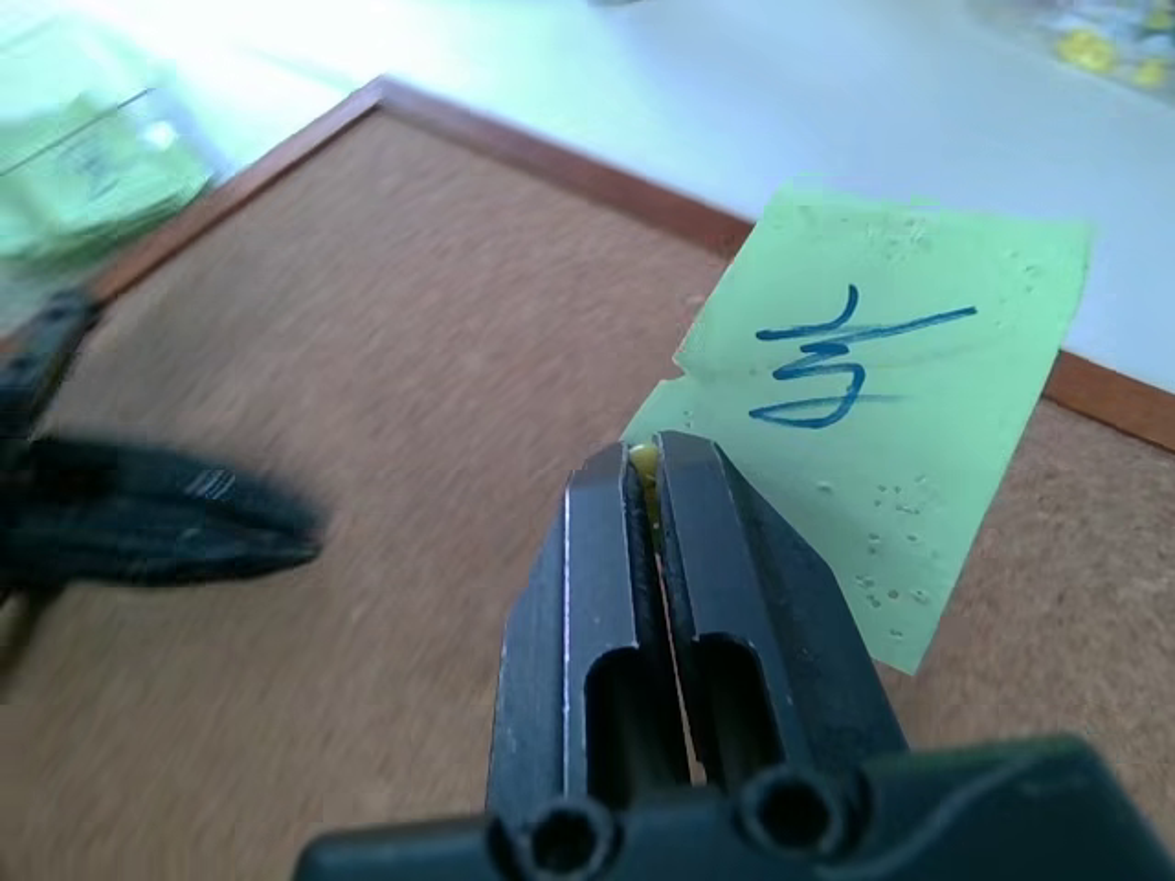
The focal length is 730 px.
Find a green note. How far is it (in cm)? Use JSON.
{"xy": [867, 356], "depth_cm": 11.7}
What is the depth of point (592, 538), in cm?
7.9
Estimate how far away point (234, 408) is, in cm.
23.9
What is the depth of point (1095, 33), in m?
0.283
